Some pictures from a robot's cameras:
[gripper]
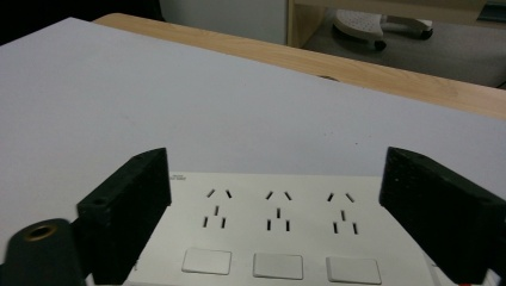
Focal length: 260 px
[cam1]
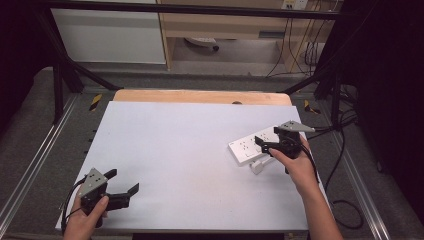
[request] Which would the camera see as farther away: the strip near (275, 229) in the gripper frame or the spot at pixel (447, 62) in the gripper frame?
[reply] Probably the spot at pixel (447, 62) in the gripper frame.
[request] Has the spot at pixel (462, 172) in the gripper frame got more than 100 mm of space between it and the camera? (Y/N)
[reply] Y
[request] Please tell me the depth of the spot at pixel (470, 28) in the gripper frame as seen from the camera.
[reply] Depth: 1677 mm.
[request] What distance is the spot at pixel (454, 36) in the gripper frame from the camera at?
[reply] About 1621 mm from the camera.
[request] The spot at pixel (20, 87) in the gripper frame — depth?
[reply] I'd say 367 mm.
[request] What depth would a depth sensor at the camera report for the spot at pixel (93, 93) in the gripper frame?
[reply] It's 343 mm away.
